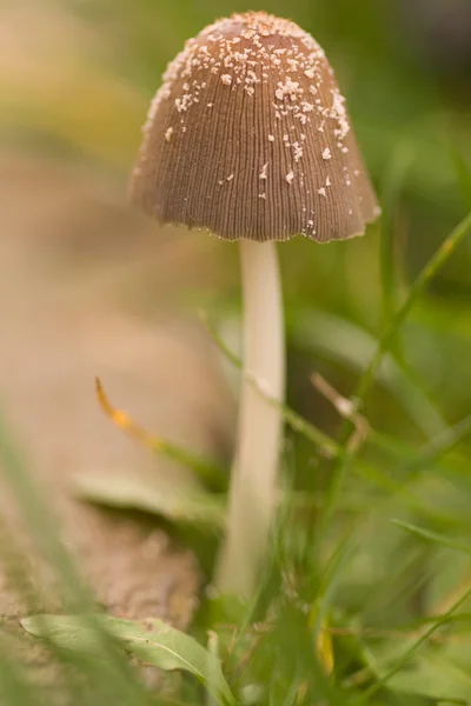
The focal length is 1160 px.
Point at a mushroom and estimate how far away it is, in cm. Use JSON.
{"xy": [258, 195], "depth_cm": 12.9}
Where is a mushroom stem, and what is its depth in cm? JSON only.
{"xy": [254, 420], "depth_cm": 15.2}
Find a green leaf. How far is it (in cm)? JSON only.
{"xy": [137, 644], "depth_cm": 12.5}
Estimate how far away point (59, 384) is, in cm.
19.8
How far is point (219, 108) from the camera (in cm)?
13.1
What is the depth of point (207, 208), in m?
0.130
